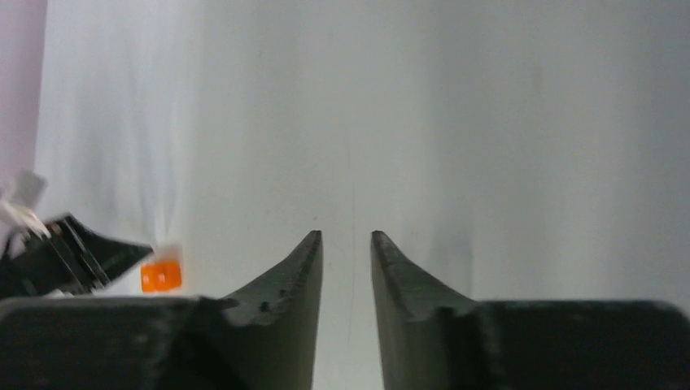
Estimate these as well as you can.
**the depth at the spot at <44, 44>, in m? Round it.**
0.67 m

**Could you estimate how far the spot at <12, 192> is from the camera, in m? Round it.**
0.37 m

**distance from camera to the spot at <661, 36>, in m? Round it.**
0.30 m

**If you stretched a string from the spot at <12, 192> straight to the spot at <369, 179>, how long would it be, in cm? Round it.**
39 cm

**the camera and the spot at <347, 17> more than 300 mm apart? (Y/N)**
Y

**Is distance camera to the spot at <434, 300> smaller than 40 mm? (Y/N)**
N

